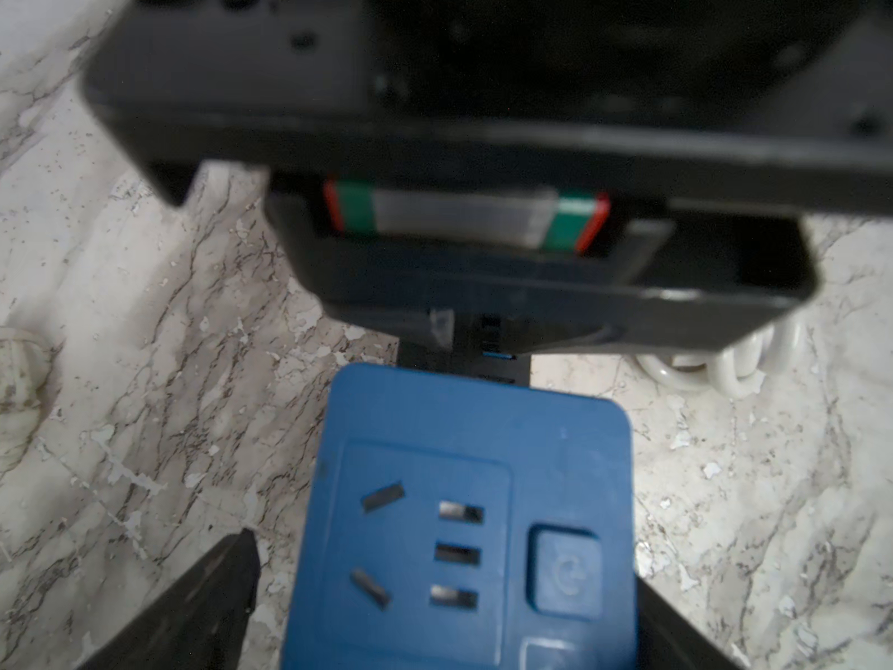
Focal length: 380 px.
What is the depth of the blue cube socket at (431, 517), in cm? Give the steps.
Real size ≈ 5.6 cm
Opposite edges: (307, 517), (632, 517)
Size in pixels = 632 − 307 = 325 px
Depth = focal length × real size / size in pixels = 380 × 5.6 / 325 = 6.5 cm
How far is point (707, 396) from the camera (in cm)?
15.9
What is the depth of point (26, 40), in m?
0.23
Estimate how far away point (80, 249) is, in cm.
19.6
